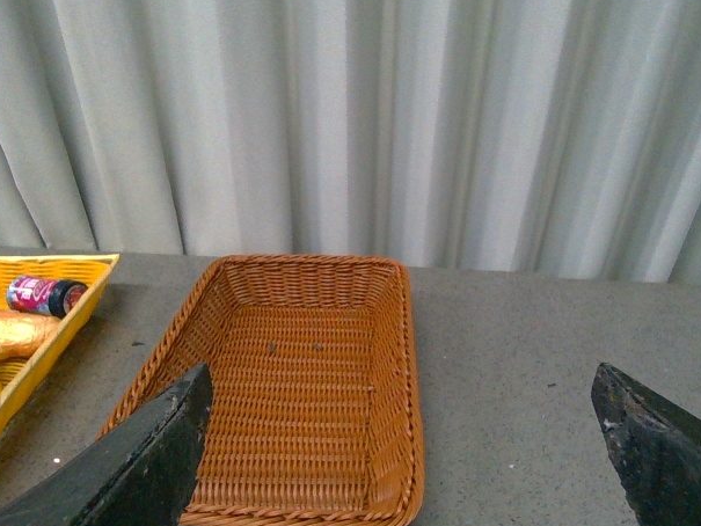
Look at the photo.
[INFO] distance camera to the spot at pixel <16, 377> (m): 0.41
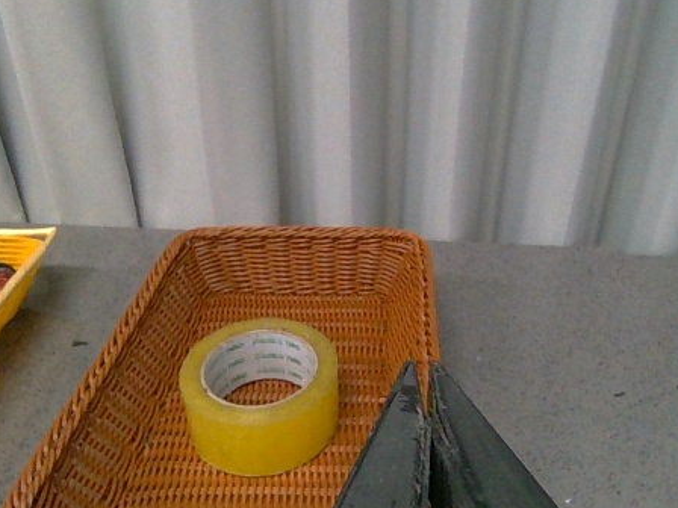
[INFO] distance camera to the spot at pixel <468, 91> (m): 0.62
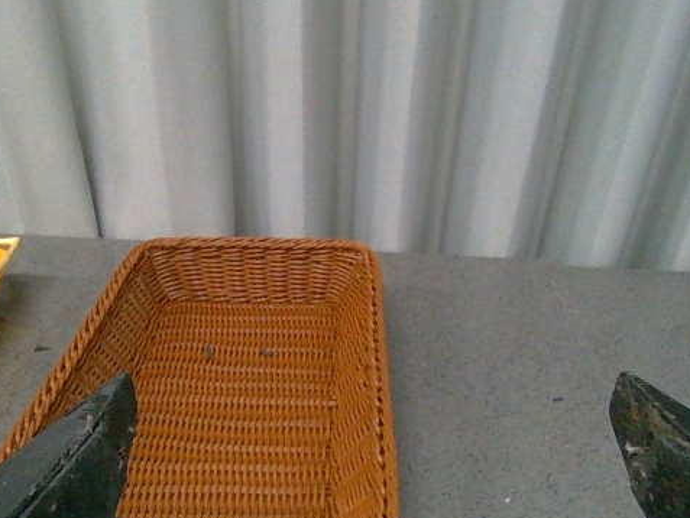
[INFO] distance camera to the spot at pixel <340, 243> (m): 0.58
